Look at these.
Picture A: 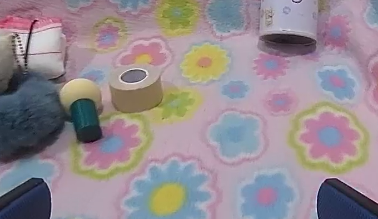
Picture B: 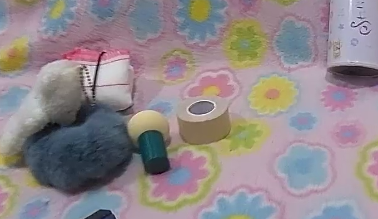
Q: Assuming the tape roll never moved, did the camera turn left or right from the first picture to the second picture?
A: Left
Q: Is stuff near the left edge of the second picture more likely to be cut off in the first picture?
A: Yes
